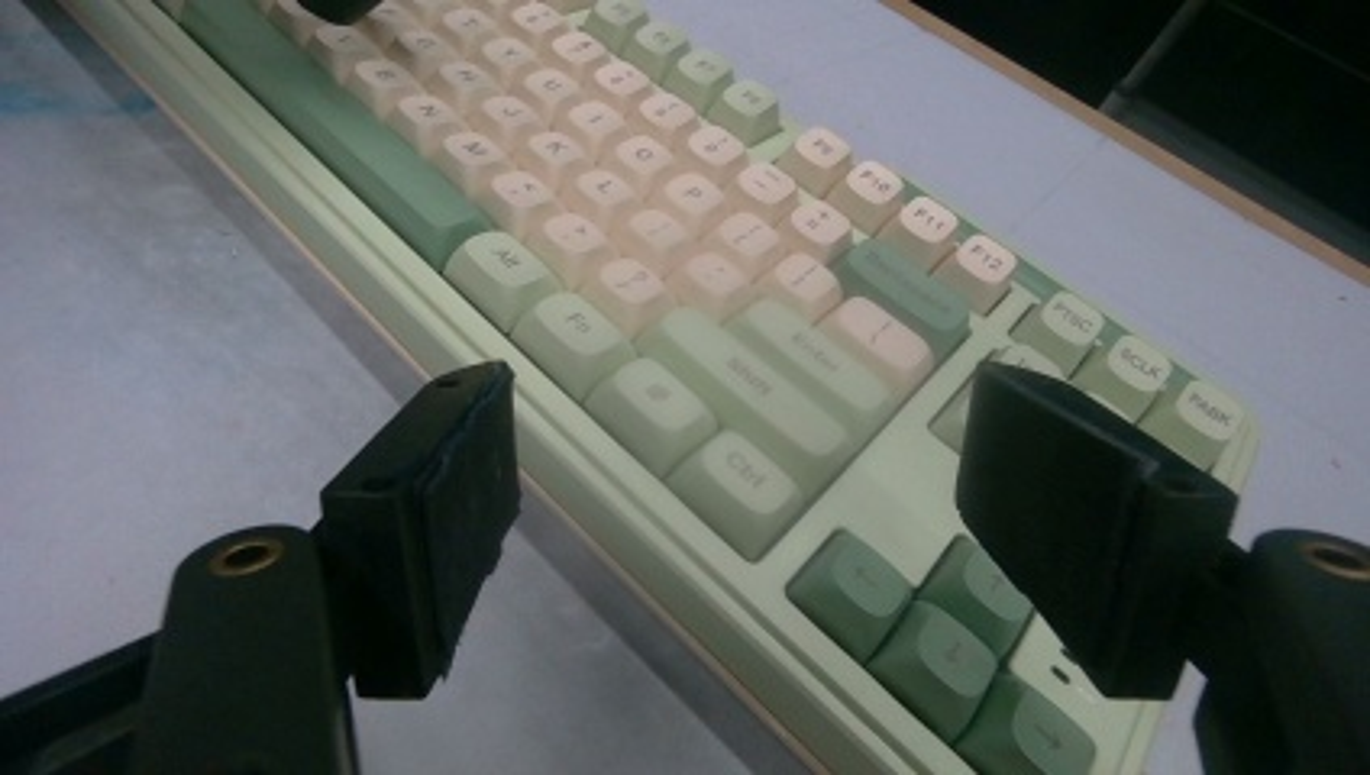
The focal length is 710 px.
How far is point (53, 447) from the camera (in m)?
0.13
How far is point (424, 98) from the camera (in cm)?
18.5
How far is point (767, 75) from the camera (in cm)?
31.7
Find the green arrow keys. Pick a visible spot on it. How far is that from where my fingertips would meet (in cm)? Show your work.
Where the fingertips would meet: pixel (739, 428), depth: about 11.2 cm
Green arrow keys: pixel (922, 621), depth: about 12.5 cm
Ahead = object depth - fingertip depth = 12.5 - 11.2 = 1.3 cm
Right of the fingertips: about 3.4 cm
Down from the fingertips: about 3.5 cm
Straight-line distance = sqrt(ahead^2 + right^2 + down^2) = sqrt(1.3^2 + 3.4^2 + 3.5^2) = 5.0 cm
